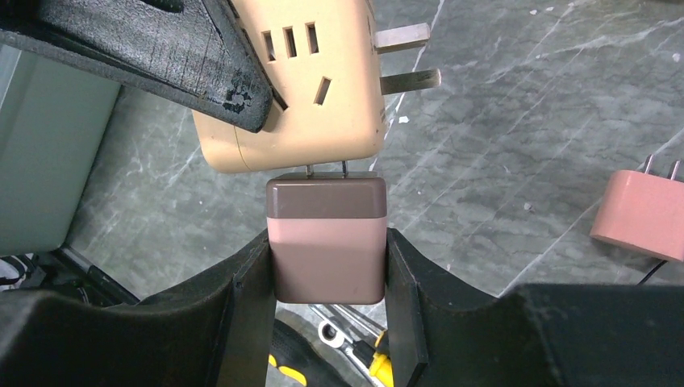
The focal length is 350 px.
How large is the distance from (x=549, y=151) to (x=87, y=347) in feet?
0.873

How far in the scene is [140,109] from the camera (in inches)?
15.31

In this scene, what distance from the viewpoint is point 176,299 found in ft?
0.241

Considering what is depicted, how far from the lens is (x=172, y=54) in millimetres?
93

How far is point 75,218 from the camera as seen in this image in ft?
1.321

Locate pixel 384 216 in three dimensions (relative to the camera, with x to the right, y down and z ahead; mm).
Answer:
(12, 8, 117)

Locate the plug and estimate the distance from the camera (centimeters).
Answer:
(327,242), 11.7 centimeters

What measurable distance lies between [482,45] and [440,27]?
0.038 m

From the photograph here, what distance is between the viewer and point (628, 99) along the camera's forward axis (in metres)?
0.228

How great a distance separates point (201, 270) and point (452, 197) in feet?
0.780

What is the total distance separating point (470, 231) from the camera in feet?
0.824

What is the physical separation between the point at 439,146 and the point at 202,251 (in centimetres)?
23.7

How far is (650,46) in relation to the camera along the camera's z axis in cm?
22.8

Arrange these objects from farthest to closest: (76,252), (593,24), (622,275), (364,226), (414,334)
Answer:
(76,252) → (593,24) → (622,275) → (364,226) → (414,334)

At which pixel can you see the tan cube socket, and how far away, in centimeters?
(290, 89), 10.1 centimeters

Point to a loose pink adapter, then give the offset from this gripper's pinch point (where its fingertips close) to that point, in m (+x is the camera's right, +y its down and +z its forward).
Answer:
[641,214], offset (0.171, -0.006, 0.046)

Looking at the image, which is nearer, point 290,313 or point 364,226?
point 364,226

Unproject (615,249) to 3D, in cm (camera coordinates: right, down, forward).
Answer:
(16.9, 3.7, 21.9)

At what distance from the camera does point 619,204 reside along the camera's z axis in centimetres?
20.1

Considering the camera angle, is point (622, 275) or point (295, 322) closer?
point (622, 275)
